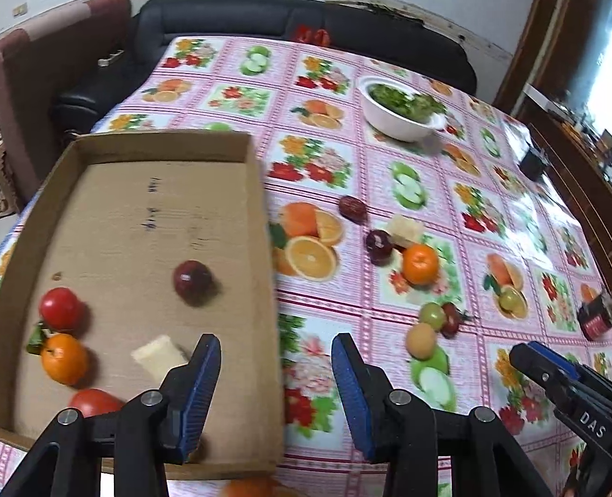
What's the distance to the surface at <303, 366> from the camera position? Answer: 198 mm
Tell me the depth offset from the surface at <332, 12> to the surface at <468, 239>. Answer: -793 mm
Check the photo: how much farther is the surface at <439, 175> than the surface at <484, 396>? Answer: 182 mm
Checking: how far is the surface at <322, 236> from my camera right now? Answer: 276 mm
